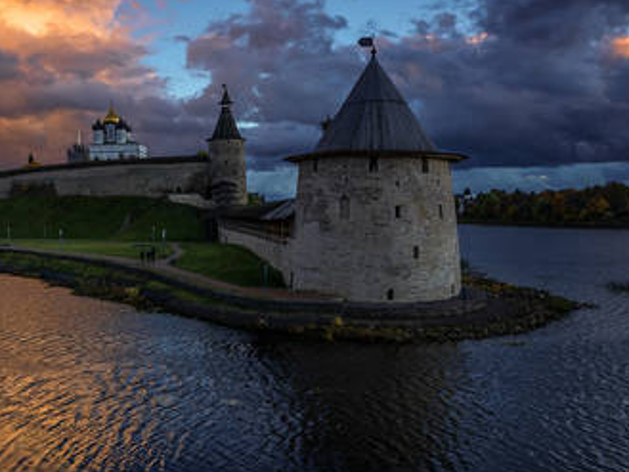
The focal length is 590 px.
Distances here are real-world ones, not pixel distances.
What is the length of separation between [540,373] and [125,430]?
1432 cm

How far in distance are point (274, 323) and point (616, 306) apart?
68.7ft

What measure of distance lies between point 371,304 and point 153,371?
1228 cm

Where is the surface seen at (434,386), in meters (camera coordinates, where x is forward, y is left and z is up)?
(19.29, -3.58, -4.79)

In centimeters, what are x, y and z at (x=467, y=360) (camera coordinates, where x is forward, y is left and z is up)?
(2287, -538, -463)

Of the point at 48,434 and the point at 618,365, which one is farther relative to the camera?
the point at 618,365

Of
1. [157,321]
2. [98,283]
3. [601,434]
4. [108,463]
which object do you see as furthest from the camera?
[98,283]

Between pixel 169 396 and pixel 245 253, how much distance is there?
26161 mm

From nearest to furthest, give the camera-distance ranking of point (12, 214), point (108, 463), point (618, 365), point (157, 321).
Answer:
point (108, 463) → point (618, 365) → point (157, 321) → point (12, 214)

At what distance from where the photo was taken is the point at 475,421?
54.0 feet

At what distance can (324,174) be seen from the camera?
29397mm

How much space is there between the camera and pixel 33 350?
21.6 metres

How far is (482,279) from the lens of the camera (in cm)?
4265

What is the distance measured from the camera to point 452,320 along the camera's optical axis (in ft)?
92.0

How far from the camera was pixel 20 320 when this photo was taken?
88.7 feet

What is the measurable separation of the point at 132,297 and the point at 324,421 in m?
19.9

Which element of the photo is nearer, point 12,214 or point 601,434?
point 601,434

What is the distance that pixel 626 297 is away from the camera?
40.2 m

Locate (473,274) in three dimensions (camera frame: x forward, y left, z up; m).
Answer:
(47.95, -11.64, -3.03)

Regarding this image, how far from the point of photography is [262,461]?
43.0 ft

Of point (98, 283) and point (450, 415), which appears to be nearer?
point (450, 415)

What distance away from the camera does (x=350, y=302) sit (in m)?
28.6

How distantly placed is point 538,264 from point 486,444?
48751mm
